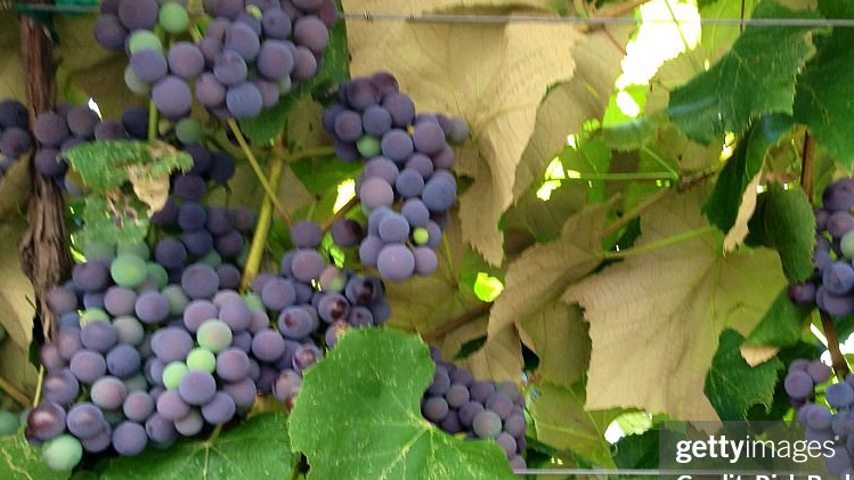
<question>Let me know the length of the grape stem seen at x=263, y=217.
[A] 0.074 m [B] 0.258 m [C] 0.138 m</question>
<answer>[A] 0.074 m</answer>
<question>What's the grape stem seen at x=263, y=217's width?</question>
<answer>0.007 m</answer>
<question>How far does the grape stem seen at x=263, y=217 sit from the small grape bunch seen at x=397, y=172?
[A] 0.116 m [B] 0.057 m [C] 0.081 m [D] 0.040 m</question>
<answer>[C] 0.081 m</answer>
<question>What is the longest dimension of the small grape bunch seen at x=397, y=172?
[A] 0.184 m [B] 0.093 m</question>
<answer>[B] 0.093 m</answer>
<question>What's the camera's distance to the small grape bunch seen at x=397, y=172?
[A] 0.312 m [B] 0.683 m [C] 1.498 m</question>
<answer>[B] 0.683 m</answer>
